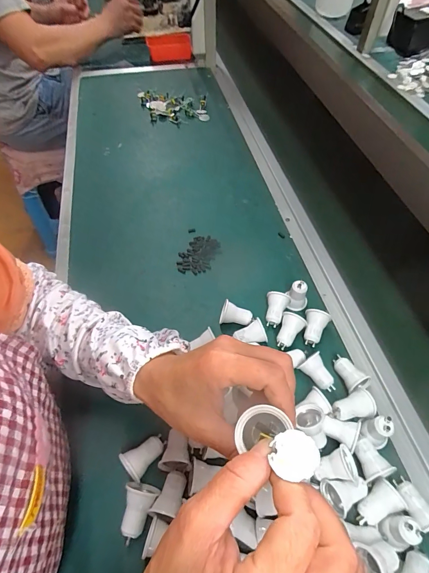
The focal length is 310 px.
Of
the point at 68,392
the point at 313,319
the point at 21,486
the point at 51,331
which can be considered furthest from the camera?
the point at 313,319

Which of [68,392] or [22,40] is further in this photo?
[22,40]

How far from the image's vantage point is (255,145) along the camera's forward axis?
0.706 m

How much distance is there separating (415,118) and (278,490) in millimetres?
959

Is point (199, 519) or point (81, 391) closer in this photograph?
point (199, 519)

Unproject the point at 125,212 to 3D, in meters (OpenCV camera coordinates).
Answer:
(-0.162, -0.135, 0.588)

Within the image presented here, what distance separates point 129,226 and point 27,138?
892 millimetres

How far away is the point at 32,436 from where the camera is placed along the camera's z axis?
210mm

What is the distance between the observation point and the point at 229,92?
33.68 inches

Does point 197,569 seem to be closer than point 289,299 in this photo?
Yes

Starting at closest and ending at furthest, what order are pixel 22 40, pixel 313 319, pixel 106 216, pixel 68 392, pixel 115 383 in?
pixel 115 383 → pixel 68 392 → pixel 313 319 → pixel 106 216 → pixel 22 40

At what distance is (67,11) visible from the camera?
40.33 inches

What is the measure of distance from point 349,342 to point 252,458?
0.988 feet

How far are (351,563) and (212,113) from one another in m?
0.852

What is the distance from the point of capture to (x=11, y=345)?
0.242m

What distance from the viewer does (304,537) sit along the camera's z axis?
12.3cm

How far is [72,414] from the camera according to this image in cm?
36.2

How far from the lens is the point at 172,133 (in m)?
0.735

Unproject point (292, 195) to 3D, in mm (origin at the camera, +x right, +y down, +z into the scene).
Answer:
(149, -171, 600)

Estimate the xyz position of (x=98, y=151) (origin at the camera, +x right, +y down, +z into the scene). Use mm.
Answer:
(-248, -286, 690)

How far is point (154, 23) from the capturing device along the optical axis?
1134mm

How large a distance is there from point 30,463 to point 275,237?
444mm

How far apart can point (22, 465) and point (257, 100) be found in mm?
917
